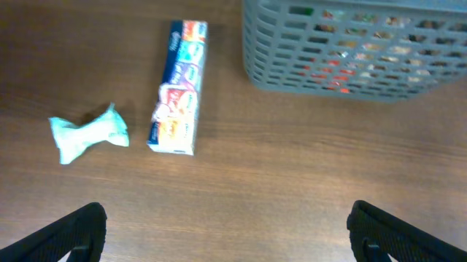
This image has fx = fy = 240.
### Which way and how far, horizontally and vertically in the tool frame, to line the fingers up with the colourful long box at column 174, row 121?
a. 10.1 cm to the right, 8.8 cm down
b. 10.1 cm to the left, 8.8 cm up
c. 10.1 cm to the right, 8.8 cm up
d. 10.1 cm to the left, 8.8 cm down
d. 10.1 cm to the left, 8.8 cm down

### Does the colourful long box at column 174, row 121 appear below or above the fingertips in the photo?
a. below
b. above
b. above

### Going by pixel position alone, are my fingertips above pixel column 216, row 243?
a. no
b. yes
b. yes

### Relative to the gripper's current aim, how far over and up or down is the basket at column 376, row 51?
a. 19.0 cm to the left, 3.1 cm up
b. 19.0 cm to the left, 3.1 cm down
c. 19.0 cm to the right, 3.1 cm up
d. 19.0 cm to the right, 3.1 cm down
c. 19.0 cm to the right, 3.1 cm up

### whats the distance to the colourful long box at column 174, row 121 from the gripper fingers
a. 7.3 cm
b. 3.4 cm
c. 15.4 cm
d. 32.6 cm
d. 32.6 cm

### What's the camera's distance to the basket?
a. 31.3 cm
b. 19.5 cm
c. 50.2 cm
a. 31.3 cm

